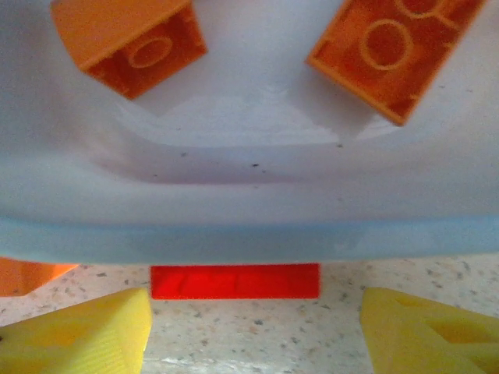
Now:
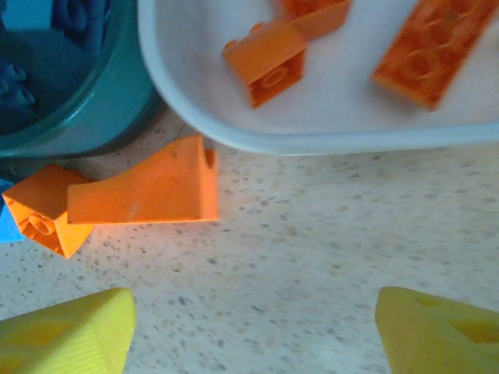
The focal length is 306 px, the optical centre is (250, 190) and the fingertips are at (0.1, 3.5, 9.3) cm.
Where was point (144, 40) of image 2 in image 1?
out of view
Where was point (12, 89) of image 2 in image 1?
out of view
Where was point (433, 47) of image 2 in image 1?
[406, 16]
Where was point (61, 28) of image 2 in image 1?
out of view
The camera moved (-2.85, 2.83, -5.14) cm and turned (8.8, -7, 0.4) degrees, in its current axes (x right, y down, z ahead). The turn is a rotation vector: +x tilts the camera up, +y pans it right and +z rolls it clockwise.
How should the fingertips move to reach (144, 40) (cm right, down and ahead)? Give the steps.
In image 1: out of view, so can't triangulate
Depth ≈ 10.3 cm
Right of the camera = (x - centre x) * depth / focal length = (144 - 250) * 10.3 / 306 = -3.6 cm
Down from the camera = (y - centre y) * depth / focal length = (40 - 190) * 10.3 / 306 = -5.0 cm
Offset = (right, down, depth) - fingertips = (-3.6, -5.0, 10.3) - (0.1, 3.5, 9.3) = (-3.7, -8.5, 1.0) cm
Would the fingertips close on that exact spot? no
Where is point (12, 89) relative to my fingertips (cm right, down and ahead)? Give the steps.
In image 1: out of view, so can't triangulate
Depth ≈ 16.2 cm
Right of the camera ≈ -12.8 cm
Down from the camera ≈ -5.4 cm
Offset = (right, down, depth) - fingertips = (-12.8, -5.4, 16.2) - (0.1, 3.5, 9.3) = (-12.9, -8.9, 6.9) cm
Would the fingertips close on that exact spot? no
